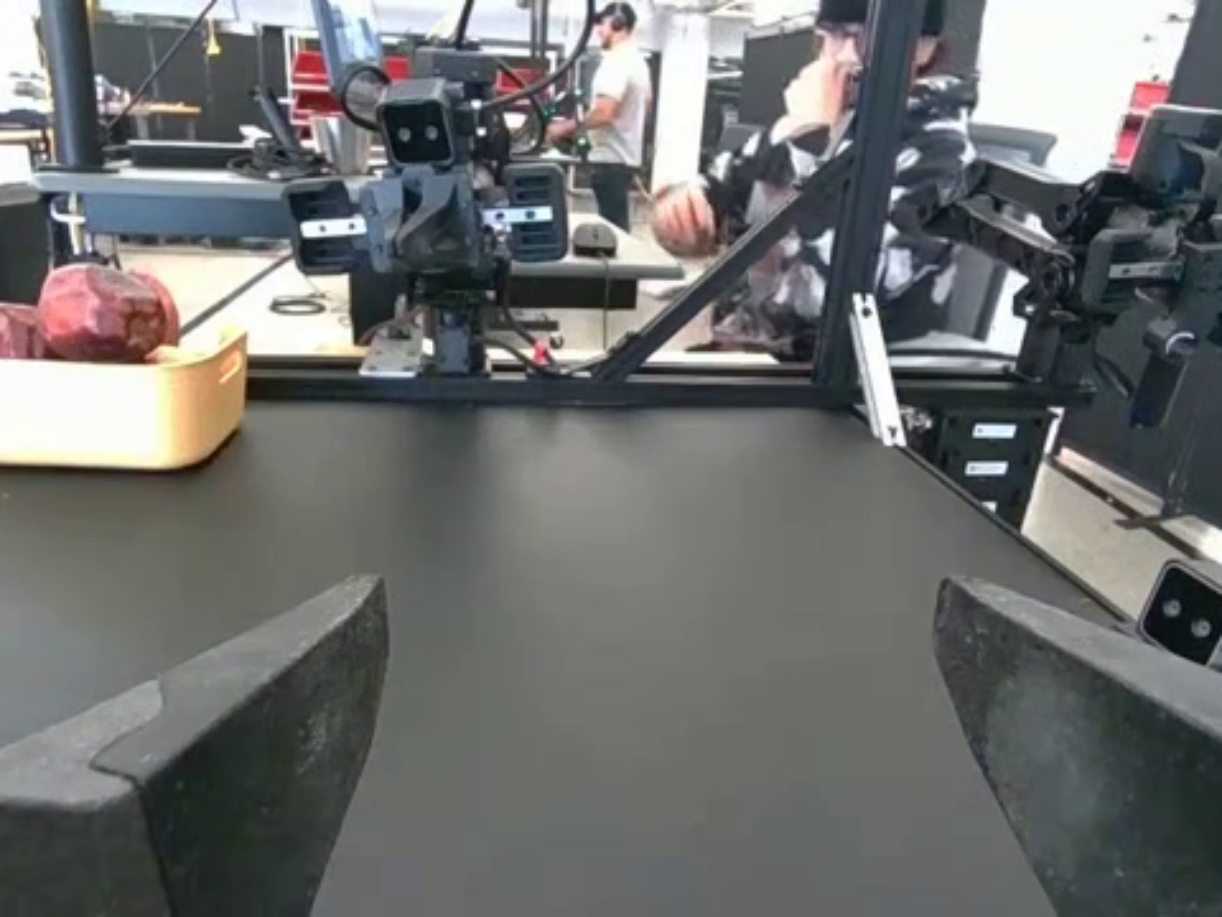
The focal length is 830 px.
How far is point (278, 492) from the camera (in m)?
0.553
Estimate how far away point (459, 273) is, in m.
0.720
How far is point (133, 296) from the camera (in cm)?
51.5
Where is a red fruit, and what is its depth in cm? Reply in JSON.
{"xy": [103, 309], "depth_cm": 50.2}
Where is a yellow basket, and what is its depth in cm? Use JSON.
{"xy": [11, 411], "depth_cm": 53.0}
